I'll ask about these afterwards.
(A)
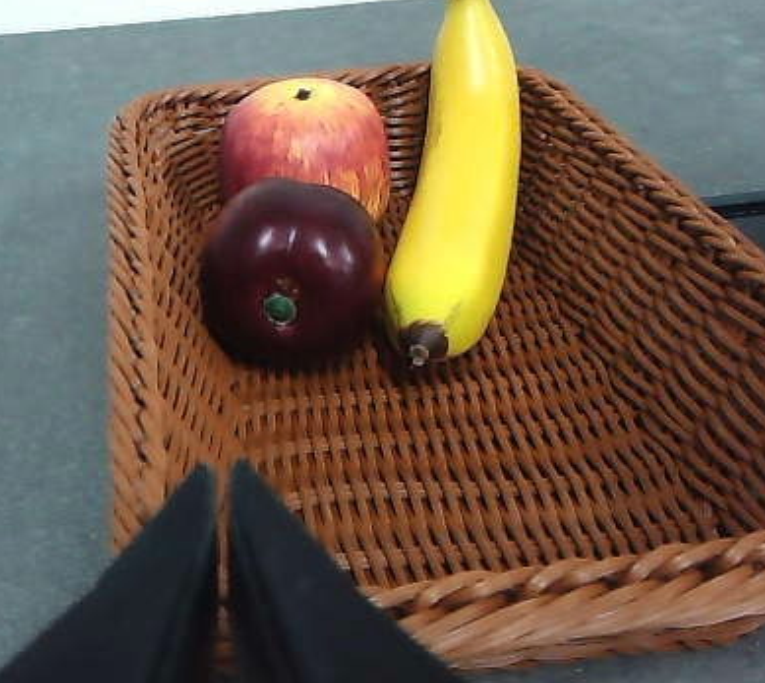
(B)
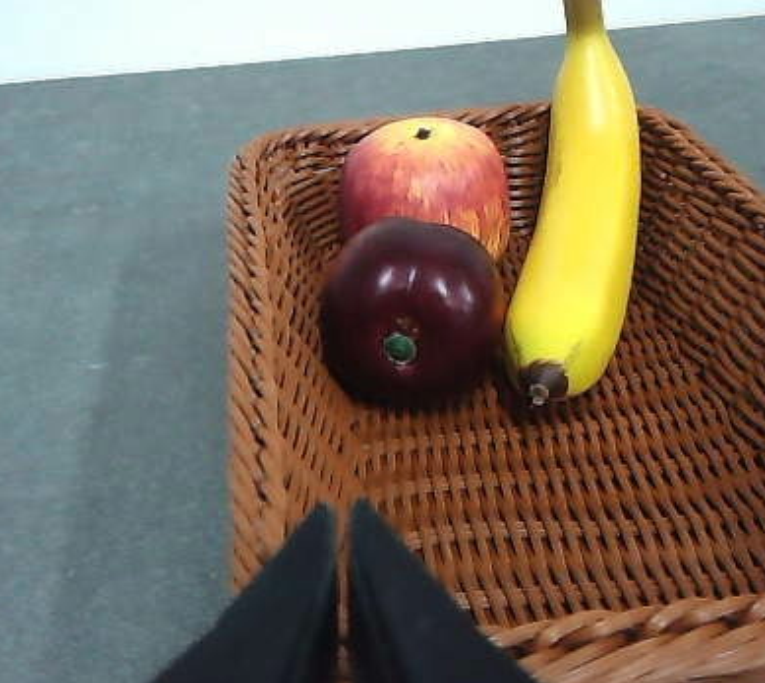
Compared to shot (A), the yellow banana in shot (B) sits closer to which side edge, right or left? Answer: right
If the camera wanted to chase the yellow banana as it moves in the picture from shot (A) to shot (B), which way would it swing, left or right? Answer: right
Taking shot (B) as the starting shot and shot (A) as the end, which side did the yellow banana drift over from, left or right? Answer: right
